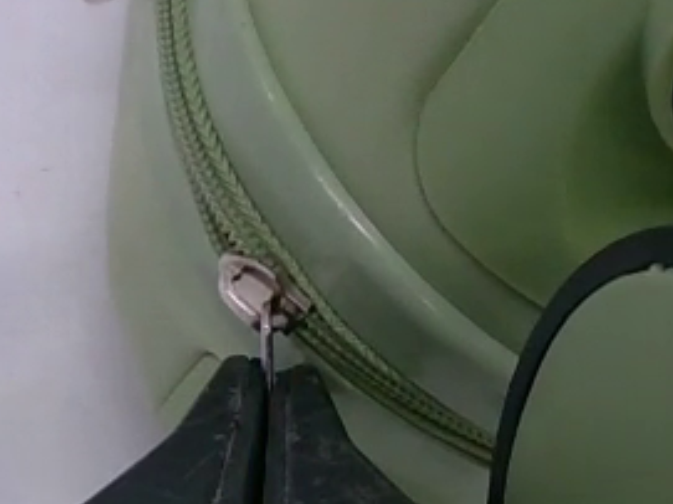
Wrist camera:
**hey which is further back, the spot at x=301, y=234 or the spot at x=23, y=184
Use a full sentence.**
As for the spot at x=301, y=234 and the spot at x=23, y=184, the farther away is the spot at x=23, y=184.

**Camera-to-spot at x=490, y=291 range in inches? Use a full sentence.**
In camera coordinates, the spot at x=490, y=291 has a depth of 5.7 in.

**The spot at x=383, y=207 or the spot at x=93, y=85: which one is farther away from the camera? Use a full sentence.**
Of the spot at x=383, y=207 and the spot at x=93, y=85, the one with the larger depth is the spot at x=93, y=85.

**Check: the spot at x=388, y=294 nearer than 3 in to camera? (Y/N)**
N

